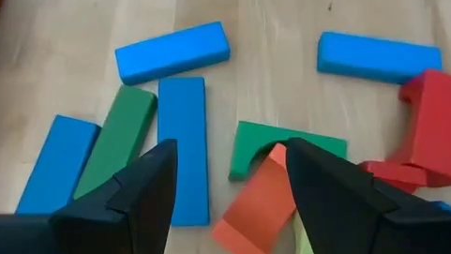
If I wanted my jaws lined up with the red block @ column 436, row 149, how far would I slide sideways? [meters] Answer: 0.115 meters right
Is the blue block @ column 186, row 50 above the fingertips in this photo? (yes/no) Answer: yes
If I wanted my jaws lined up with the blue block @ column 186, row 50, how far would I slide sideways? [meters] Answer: 0.023 meters left
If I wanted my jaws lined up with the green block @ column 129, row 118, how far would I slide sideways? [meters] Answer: 0.057 meters left
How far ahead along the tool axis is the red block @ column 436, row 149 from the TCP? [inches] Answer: around 1.9 inches
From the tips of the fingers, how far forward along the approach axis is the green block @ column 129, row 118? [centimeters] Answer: around 8.0 centimeters
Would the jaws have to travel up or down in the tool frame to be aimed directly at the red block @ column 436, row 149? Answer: down
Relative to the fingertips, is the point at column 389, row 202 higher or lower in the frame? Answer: lower
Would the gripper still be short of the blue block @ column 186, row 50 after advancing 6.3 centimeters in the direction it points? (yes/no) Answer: yes
